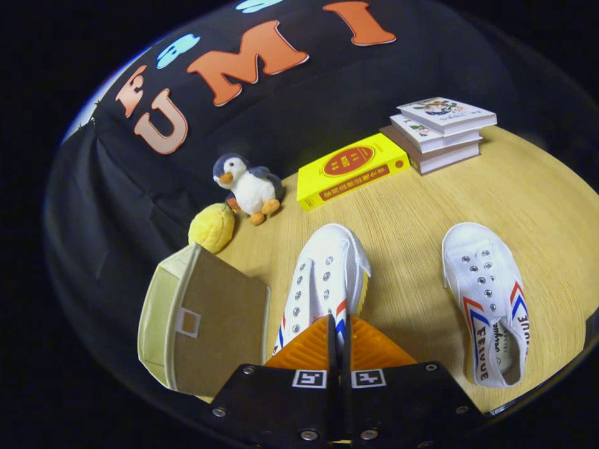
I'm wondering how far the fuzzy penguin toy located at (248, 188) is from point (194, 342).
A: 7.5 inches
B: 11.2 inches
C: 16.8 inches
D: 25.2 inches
C
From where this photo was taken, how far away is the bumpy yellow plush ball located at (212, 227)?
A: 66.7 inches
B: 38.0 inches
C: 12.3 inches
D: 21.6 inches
D
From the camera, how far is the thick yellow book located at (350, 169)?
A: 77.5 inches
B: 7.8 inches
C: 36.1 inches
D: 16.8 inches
D
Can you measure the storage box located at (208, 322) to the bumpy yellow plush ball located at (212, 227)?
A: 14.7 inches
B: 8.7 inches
A
